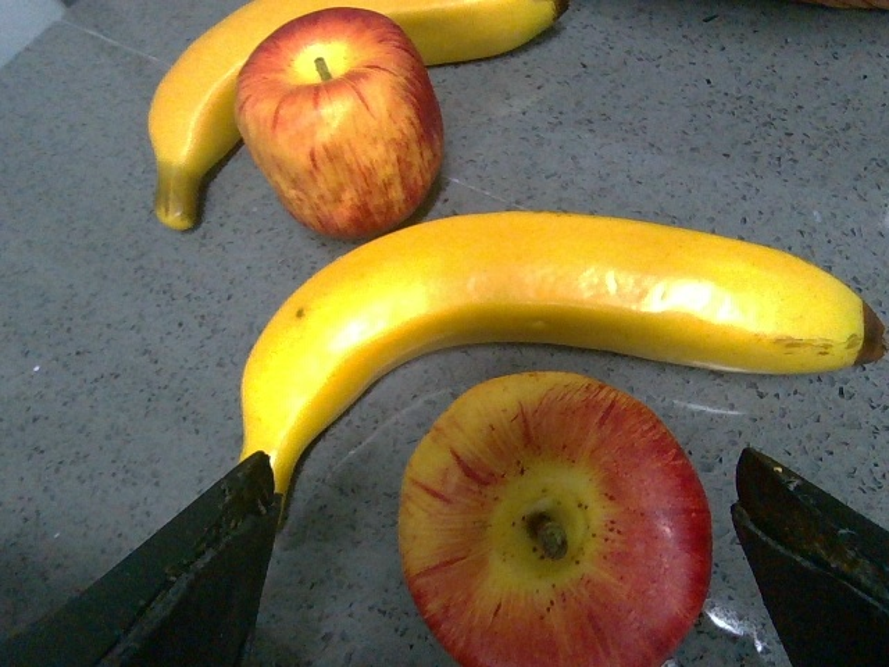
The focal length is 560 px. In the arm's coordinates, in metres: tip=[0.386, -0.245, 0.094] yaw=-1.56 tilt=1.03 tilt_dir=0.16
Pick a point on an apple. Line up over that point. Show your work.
Apple: at (557, 538)
Going straight down, the gripper lands at: (499, 472)
Gap right in the image ≈ 0.010 m
Gap up in the image ≈ -0.013 m
Image right, in the arm's axes = (cos(yaw), sin(yaw)) = (cos(-1.56), sin(-1.56)) = (0.011, -1.000)
Image up, in the arm's axes = (-sin(yaw), cos(yaw)) = (1.000, 0.011)
Move = gap right · image right + gap up · image up = 0.010 · (0.011, -1.000) + (-0.013) · (1.000, 0.011) = (-0.013, -0.010) m
Target = tip + move = (0.386, -0.245) + (-0.013, -0.010) = (0.373, -0.255) m
Length of the move = √((-0.013)² + (-0.010)²) = 0.016 m
Lined up before moving (within 0.02 m)? 0.016 < 0.02, so yes
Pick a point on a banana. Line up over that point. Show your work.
Banana: at (649, 291)
Going straight down, the gripper lands at: (499, 472)
Gap right in the image ≈ 0.039 m
Gap up in the image ≈ 0.054 m
Image right, in the arm's axes = (cos(yaw), sin(yaw)) = (cos(-1.56), sin(-1.56)) = (0.011, -1.000)
Image up, in the arm's axes = (-sin(yaw), cos(yaw)) = (1.000, 0.011)
Move = gap right · image right + gap up · image up = 0.039 · (0.011, -1.000) + 0.054 · (1.000, 0.011) = (0.054, -0.038) m
Target = tip + move = (0.386, -0.245) + (0.054, -0.038) = (0.440, -0.283) m
Length of the move = √(0.054² + (-0.038)²) = 0.066 m
Lined up before moving (within 0.02 m)? 0.066 ≥ 0.02, so no
